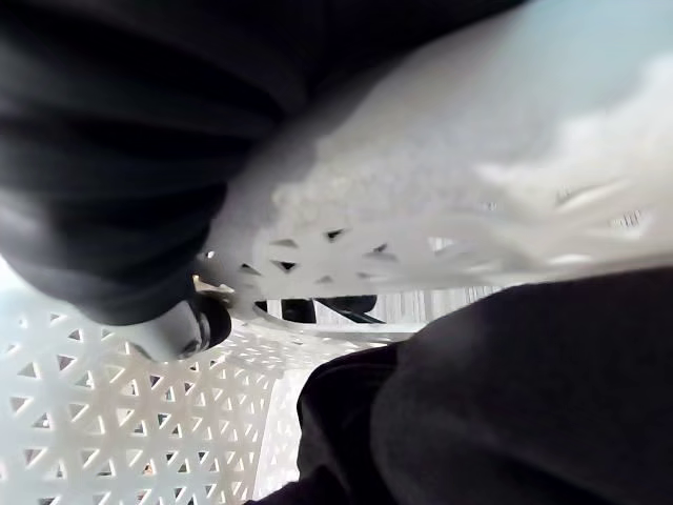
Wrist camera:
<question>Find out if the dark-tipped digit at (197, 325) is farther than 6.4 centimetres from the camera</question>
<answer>yes</answer>
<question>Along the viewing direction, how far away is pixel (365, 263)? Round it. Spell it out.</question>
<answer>seven centimetres</answer>
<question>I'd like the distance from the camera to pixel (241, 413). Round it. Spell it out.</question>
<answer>twenty centimetres</answer>
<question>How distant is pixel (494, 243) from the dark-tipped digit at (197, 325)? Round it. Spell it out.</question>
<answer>eight centimetres</answer>
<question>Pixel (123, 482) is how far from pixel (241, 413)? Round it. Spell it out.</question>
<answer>seven centimetres</answer>
